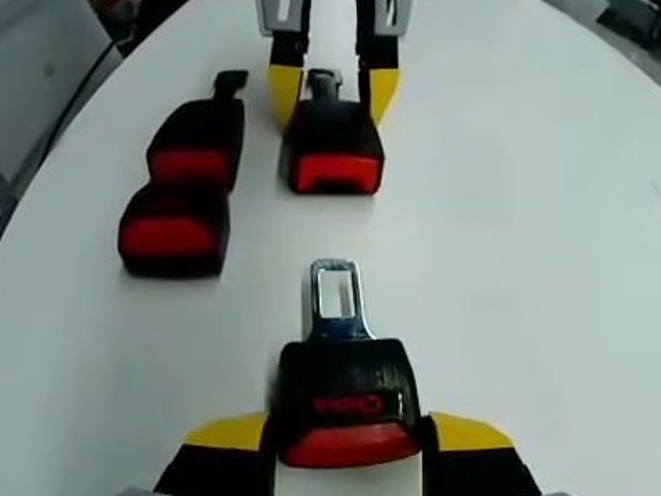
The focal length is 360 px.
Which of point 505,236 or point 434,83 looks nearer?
point 505,236

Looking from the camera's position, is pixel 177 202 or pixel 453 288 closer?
pixel 177 202

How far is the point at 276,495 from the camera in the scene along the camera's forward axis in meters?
0.12

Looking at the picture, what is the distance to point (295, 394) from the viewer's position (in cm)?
11.4

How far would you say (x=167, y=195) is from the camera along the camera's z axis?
0.16m

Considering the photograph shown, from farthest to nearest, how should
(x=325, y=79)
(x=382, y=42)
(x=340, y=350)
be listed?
(x=325, y=79) → (x=382, y=42) → (x=340, y=350)

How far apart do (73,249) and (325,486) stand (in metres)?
0.19

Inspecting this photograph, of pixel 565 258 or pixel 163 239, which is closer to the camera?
pixel 163 239

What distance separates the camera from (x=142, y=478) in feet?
0.37

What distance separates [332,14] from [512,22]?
0.43 m

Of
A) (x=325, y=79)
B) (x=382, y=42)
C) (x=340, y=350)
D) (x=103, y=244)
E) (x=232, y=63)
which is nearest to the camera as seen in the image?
(x=340, y=350)

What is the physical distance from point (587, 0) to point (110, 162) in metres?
1.59

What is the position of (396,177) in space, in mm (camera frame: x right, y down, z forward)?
(43, -47, 231)

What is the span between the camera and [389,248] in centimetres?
19.7

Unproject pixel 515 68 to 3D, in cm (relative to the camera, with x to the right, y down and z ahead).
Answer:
(25.2, -24.5, 39.5)

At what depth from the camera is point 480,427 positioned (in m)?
0.09

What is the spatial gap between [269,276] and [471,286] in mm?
109

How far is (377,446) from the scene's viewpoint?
10.6 centimetres

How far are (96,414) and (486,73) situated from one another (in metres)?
0.48

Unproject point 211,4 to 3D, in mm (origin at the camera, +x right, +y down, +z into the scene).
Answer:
(-193, -388, 450)

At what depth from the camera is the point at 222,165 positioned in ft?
0.60

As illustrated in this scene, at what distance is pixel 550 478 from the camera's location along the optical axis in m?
0.12

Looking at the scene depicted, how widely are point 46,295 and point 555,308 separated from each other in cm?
30.0
